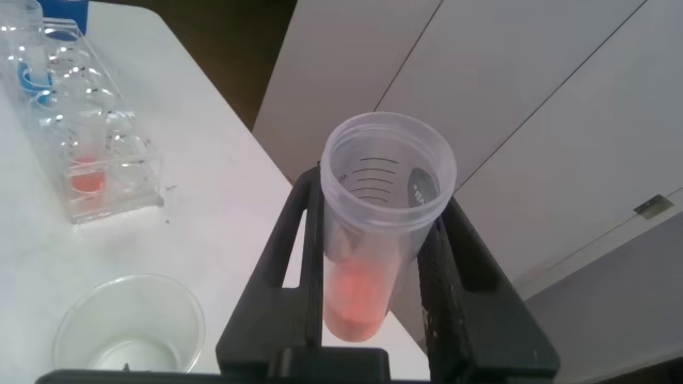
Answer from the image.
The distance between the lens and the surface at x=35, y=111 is 35 cm.
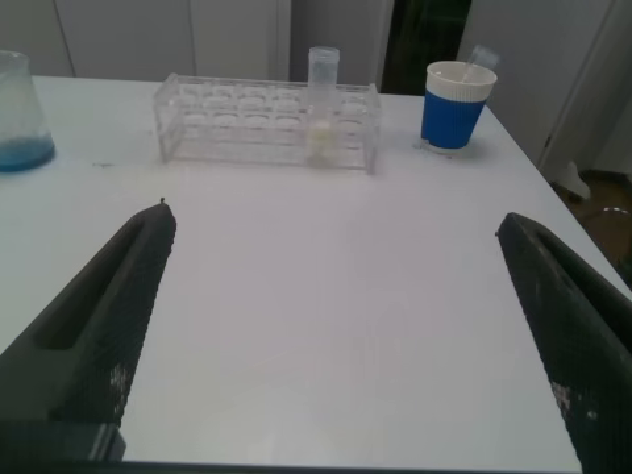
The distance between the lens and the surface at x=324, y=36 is 123 cm.
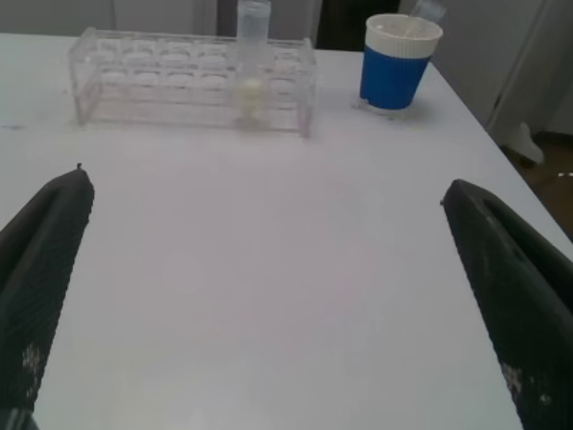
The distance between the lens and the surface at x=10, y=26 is 126 cm.
